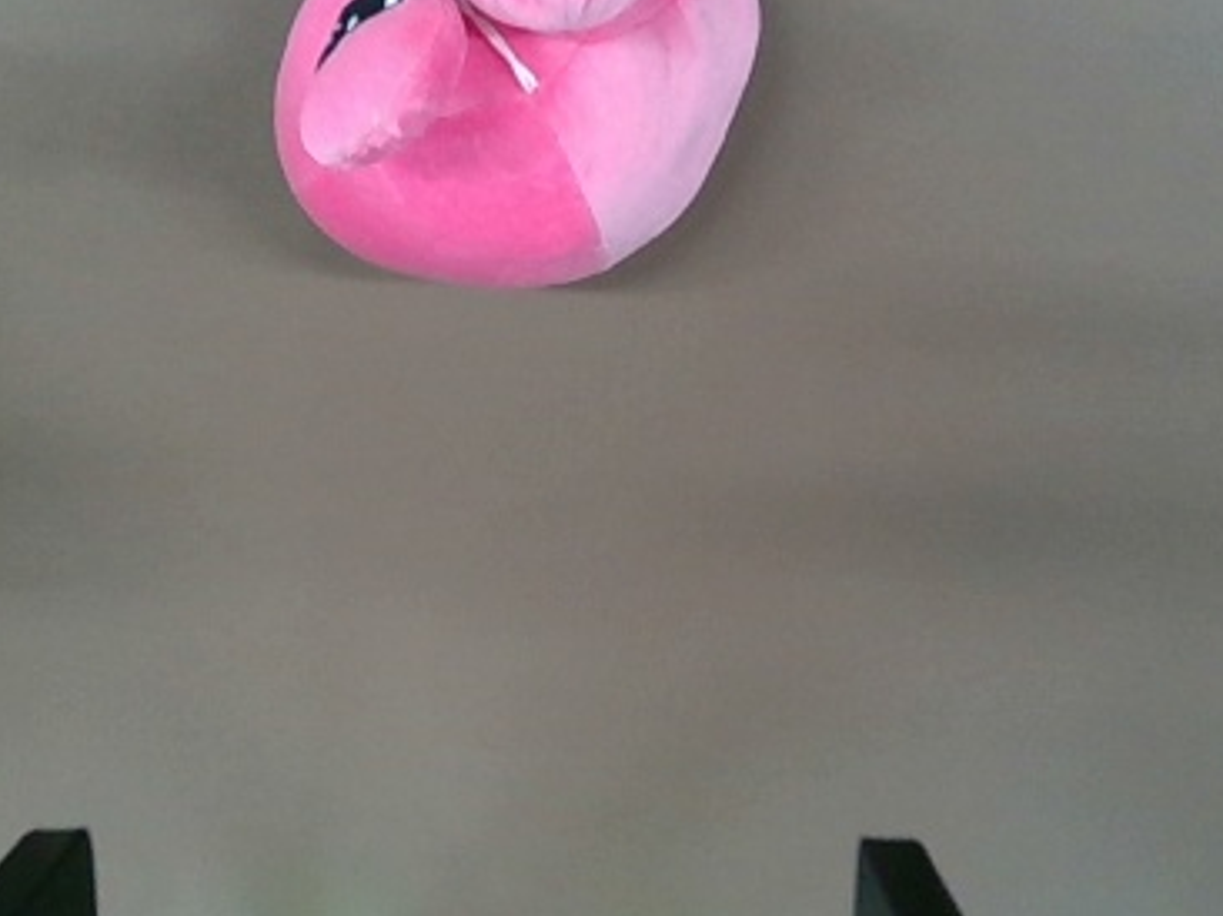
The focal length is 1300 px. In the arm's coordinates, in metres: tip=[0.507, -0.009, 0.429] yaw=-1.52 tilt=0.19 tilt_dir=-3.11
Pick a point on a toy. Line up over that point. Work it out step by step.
Toy: pixel (512, 75)
Where the gripper would land: (544, 239)
Offset right in the picture ≈ -0.006 m
Offset up in the picture ≈ 0.080 m
Picture right, in the arm's axes = (cos(yaw), sin(yaw)) = (cos(-1.52), sin(-1.52)) = (0.051, -0.999)
Picture up, in the arm's axes = (-sin(yaw), cos(yaw)) = (0.999, 0.051)
Move = offset right × picture right + offset up × picture up = -0.006 × (0.051, -0.999) + 0.080 × (0.999, 0.051) = (0.080, 0.010) m
Target = tip + move = (0.507, -0.009) + (0.080, 0.010) = (0.587, 0.001) m
Distance to move = √(0.080² + 0.010²) = 0.081 m
Lined up before the move (within 0.02 m)? 0.081 ≥ 0.02, so no
